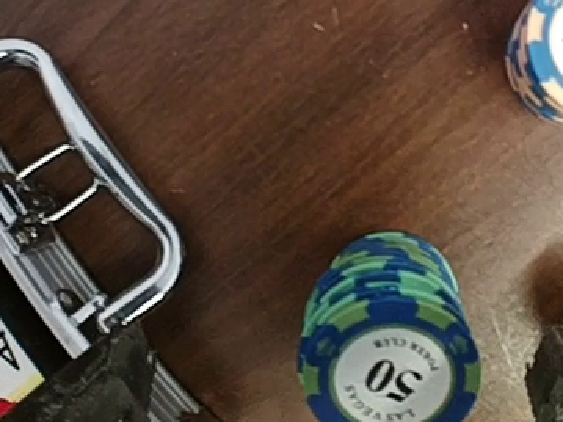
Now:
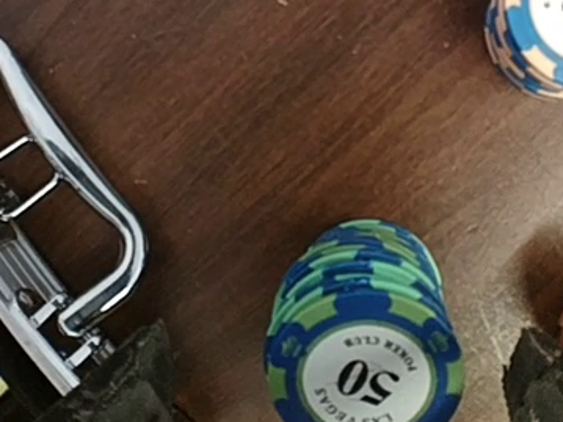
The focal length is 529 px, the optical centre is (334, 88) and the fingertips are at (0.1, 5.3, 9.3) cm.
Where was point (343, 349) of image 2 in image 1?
[373, 350]
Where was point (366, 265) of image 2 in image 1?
[394, 274]
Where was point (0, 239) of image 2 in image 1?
[40, 241]
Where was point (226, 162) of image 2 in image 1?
[261, 175]
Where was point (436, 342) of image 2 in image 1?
[457, 345]
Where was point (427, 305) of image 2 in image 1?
[450, 311]
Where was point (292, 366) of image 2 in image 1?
[325, 364]
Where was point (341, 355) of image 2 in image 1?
[370, 355]
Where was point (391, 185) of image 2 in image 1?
[414, 201]
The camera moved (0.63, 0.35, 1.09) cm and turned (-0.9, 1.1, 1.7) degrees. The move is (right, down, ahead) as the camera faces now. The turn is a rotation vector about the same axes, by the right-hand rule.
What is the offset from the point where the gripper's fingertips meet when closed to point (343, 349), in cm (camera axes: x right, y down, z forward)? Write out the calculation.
In image 1: (373, 350)
Lens distortion: too large to triangulate
Estimated depth ≈ 9.5 cm
Right of the camera ≈ 0.2 cm
Down from the camera ≈ 5.1 cm
From the fingertips = (right, down, depth) − fingertips = (0.2, 5.1, 9.5) − (0.1, 5.3, 9.3) = (0.1, -0.2, 0.2) cm
Between the fingers? yes
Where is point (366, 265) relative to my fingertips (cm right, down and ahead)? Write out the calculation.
In image 1: (394, 274)
Lens distortion: too large to triangulate
Estimated depth ≈ 10.6 cm
Right of the camera ≈ 0.7 cm
Down from the camera ≈ 3.7 cm
From the fingertips = (right, down, depth) − fingertips = (0.7, 3.7, 10.6) − (0.1, 5.3, 9.3) = (0.6, -1.6, 1.3) cm
Between the fingers? no
